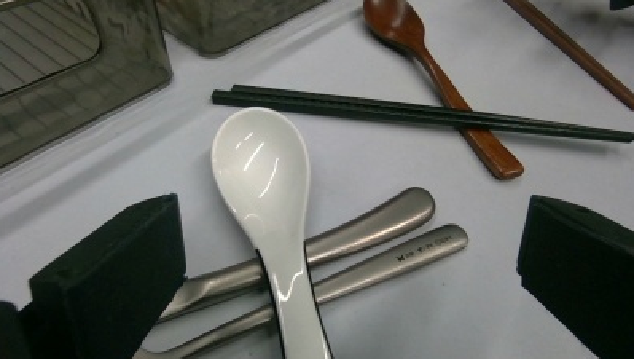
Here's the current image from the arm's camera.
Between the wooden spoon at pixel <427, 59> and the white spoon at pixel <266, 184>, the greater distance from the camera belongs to the wooden spoon.
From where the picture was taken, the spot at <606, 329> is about 6.3 cm away.
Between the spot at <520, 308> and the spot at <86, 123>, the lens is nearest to the spot at <520, 308>.
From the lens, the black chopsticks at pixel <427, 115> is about 19.7 cm away.
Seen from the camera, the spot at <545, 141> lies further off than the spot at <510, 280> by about 6.0 cm.
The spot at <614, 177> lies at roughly 19.3 cm from the camera.
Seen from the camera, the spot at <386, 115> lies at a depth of 19.7 cm.
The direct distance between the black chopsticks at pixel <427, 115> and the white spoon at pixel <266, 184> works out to 10.5 cm.
